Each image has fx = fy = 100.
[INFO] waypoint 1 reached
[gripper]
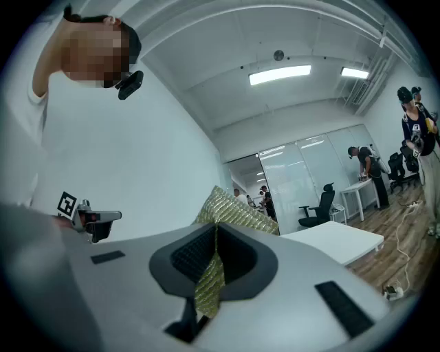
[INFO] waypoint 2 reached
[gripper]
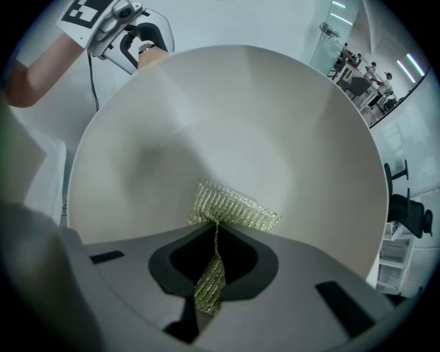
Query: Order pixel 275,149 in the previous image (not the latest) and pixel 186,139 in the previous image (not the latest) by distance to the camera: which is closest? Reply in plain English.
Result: Pixel 186,139 in the previous image (not the latest) is nearer the lens.
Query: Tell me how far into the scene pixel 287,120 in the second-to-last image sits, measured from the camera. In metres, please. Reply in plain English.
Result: 2.61 m from the camera.
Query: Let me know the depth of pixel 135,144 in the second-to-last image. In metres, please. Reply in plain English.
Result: 0.55 m from the camera.
